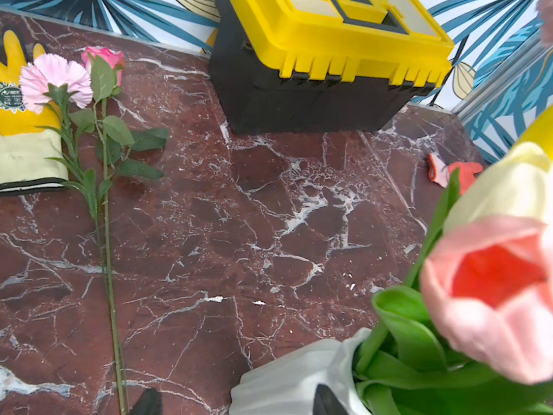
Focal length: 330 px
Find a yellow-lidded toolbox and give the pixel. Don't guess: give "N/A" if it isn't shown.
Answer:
x=326, y=29
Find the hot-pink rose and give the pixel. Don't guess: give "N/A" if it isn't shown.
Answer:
x=107, y=55
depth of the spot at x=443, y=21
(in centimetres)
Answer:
70.9
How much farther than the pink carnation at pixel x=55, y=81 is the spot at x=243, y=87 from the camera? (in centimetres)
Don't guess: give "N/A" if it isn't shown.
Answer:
10.5
